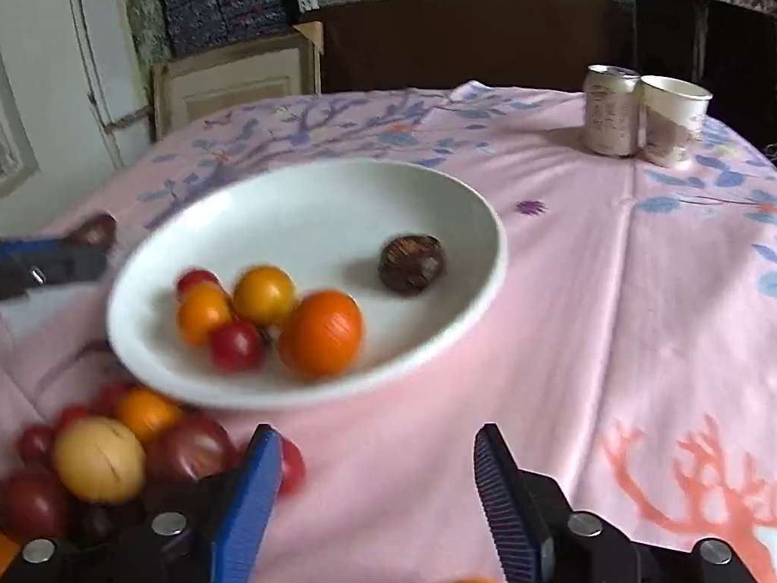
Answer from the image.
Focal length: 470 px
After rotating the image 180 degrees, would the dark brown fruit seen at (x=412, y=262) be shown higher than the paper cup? yes
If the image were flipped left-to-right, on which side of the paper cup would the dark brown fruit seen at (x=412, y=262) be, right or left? right
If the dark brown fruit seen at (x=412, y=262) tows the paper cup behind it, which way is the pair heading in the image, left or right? left
